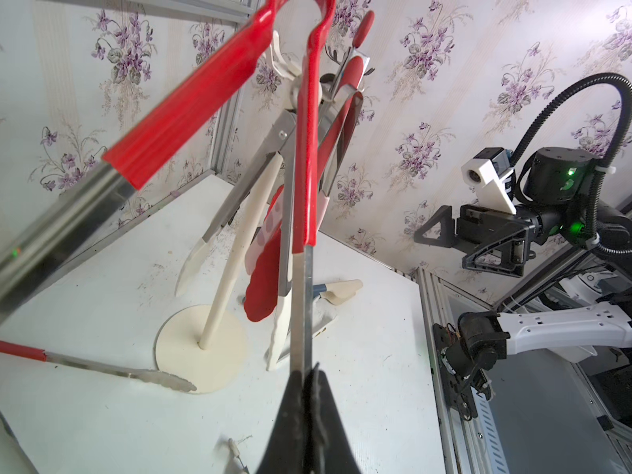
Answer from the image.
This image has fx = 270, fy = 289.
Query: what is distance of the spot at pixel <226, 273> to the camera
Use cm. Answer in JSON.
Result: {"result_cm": 32.8}
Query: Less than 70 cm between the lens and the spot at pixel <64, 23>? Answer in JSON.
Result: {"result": true}
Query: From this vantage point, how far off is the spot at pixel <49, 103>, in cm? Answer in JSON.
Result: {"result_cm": 33.3}
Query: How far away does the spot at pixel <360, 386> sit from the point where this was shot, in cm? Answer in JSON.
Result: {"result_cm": 50.3}
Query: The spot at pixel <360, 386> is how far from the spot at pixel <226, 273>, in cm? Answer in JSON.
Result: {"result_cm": 34.0}
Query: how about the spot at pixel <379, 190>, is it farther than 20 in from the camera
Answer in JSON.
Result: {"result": true}
